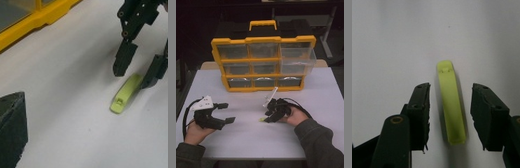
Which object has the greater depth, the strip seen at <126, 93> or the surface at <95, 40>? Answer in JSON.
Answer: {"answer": "surface at <95, 40>"}
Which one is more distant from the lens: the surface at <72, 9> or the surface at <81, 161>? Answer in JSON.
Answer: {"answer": "surface at <72, 9>"}
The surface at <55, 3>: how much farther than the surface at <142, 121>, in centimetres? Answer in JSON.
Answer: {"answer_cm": 12.3}
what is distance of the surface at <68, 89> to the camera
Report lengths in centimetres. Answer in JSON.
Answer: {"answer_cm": 27.9}
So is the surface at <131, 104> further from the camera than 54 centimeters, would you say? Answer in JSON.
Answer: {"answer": false}
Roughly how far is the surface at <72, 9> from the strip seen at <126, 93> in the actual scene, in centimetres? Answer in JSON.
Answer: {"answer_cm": 22.0}
